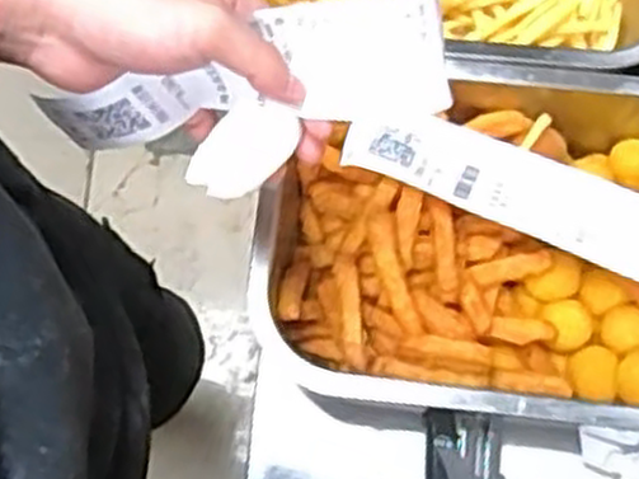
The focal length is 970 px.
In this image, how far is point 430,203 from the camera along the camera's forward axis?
61.7 cm

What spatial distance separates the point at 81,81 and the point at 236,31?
0.249ft

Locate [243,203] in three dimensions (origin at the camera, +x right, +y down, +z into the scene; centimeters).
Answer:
(-11.6, -5.5, 147.7)

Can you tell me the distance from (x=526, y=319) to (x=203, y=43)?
1.045ft

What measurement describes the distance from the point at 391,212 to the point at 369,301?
0.06 m

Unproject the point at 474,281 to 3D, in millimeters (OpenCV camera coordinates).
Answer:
(97, 26, 623)

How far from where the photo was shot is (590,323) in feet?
2.07

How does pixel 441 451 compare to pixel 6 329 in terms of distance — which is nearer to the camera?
pixel 6 329

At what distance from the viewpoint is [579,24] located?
711mm

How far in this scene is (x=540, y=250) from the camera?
0.63 meters

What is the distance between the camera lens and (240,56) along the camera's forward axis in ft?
1.38

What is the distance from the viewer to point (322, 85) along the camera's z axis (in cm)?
44.4

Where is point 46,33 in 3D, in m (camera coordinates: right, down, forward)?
(-0.118, -0.088, 0.408)

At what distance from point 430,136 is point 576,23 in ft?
0.57

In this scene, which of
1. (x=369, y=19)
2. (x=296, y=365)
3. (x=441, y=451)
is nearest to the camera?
(x=369, y=19)

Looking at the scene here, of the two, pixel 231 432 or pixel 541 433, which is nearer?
pixel 541 433

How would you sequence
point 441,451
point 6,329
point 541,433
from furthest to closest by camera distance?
1. point 541,433
2. point 441,451
3. point 6,329

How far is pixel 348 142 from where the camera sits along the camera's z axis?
2.049 ft

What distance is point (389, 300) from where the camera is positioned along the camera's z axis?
61.6 centimetres

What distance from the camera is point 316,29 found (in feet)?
1.41

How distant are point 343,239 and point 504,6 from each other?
0.24m

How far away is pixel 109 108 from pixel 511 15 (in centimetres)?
37.8

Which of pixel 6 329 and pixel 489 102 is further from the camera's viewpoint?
pixel 489 102
